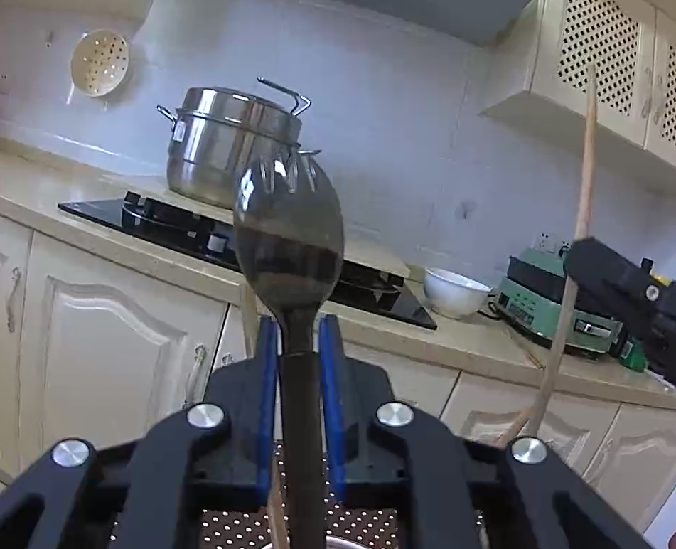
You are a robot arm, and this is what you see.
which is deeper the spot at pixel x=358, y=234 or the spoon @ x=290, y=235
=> the spot at pixel x=358, y=234
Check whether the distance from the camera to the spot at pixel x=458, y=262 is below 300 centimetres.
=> yes
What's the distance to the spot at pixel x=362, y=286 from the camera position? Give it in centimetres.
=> 90.6 centimetres
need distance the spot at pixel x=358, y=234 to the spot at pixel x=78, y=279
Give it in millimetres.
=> 764 millimetres
